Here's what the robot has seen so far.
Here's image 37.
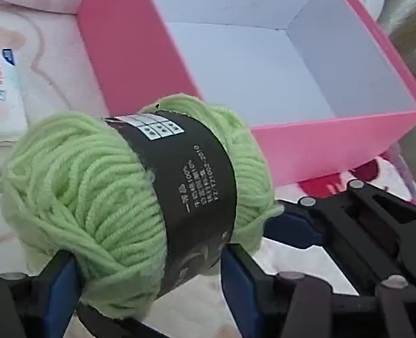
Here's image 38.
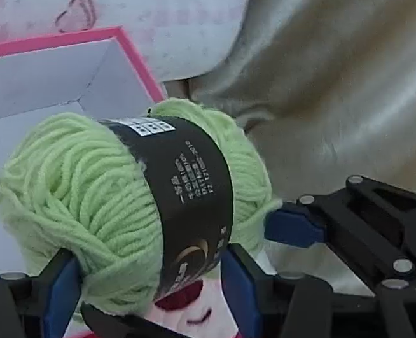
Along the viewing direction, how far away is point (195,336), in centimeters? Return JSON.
{"estimate_cm": 40.0}

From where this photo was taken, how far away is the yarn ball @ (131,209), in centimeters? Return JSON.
{"estimate_cm": 14.3}

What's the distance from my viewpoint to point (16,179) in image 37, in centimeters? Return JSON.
{"estimate_cm": 14.1}

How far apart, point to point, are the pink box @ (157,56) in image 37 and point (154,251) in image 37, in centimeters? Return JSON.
{"estimate_cm": 19.5}

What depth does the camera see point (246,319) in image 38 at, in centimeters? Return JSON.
{"estimate_cm": 11.5}

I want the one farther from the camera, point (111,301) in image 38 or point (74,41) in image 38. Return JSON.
{"estimate": "point (74,41) in image 38"}

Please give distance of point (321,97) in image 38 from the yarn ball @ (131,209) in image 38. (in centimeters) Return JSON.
{"estimate_cm": 61.6}

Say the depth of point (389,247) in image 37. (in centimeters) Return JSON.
{"estimate_cm": 18.7}

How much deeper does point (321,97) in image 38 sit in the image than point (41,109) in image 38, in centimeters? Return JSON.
{"estimate_cm": 29.1}

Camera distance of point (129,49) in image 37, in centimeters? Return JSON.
{"estimate_cm": 34.3}

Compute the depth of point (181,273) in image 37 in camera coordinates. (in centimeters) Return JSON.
{"estimate_cm": 16.2}

